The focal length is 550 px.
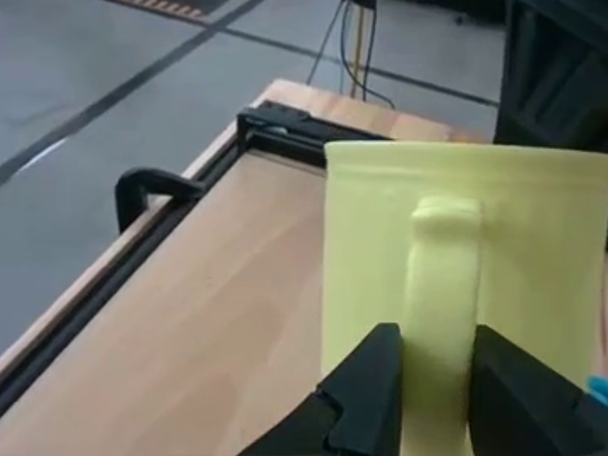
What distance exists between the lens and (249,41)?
112.51 inches

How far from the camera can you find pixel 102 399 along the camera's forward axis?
38.7 centimetres

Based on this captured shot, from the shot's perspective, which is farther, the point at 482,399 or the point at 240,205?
the point at 240,205

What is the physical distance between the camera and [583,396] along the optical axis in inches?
2.70

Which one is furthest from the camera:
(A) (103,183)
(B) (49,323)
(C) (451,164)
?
(A) (103,183)

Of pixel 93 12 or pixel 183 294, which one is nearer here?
pixel 183 294

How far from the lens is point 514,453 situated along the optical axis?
0.07 meters

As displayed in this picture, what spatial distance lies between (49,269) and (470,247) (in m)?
1.68

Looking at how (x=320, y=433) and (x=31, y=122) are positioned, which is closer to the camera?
(x=320, y=433)

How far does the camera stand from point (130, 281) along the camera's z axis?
468 millimetres

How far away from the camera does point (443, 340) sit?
9.4cm

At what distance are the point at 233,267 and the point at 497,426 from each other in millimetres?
420

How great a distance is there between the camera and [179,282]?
47.1 centimetres

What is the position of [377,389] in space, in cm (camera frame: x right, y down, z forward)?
(1.0, 2.2, 7.5)

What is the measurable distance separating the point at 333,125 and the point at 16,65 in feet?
7.26

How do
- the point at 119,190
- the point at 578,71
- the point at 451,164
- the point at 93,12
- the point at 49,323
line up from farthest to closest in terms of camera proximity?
the point at 93,12, the point at 119,190, the point at 49,323, the point at 578,71, the point at 451,164

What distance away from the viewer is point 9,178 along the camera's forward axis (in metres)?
1.89

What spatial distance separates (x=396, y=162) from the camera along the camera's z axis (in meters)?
0.12

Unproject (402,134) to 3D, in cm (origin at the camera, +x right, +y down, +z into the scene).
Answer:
(12.8, -12.0, 69.9)

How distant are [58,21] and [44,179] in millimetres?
1256

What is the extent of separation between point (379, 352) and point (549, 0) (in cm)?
11.8

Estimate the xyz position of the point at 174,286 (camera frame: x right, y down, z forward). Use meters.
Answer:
(-0.104, 0.048, 0.468)

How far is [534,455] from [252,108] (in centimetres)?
64.0
